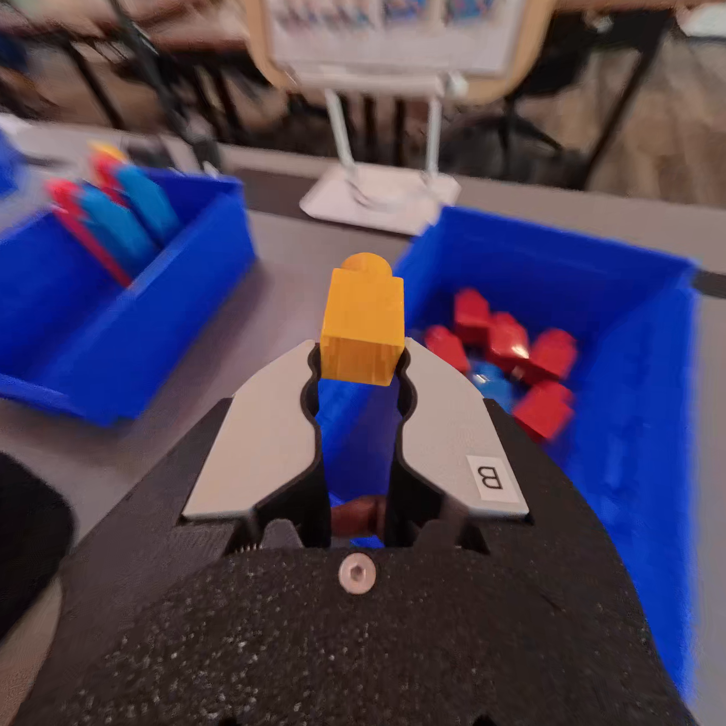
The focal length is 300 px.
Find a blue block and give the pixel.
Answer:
[486,383]

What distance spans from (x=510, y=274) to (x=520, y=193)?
0.850 feet

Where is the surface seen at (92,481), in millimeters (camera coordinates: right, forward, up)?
(-246, 276, -107)

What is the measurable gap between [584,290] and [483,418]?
28.3 centimetres

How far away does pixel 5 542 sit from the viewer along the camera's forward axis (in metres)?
0.24

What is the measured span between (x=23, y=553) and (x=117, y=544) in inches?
12.08

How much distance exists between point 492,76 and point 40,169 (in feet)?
2.92

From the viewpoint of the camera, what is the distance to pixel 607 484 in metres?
0.20

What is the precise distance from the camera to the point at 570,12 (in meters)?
1.04

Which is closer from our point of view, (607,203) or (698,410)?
(698,410)

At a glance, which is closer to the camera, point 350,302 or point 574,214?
point 350,302

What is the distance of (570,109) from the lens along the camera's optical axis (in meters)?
2.22

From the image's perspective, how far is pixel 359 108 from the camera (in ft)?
8.34

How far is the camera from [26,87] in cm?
301.0

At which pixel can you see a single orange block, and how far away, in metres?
(363, 327), 0.116 metres

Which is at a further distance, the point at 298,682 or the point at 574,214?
the point at 574,214

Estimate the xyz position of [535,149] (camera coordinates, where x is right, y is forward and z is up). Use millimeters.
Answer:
(1098, 1938, 1358)

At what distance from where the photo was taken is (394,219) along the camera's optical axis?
0.46 metres

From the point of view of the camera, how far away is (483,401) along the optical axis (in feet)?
0.30

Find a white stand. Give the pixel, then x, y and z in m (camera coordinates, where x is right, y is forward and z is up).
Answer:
(380,196), at (0.029, 0.483, 0.264)
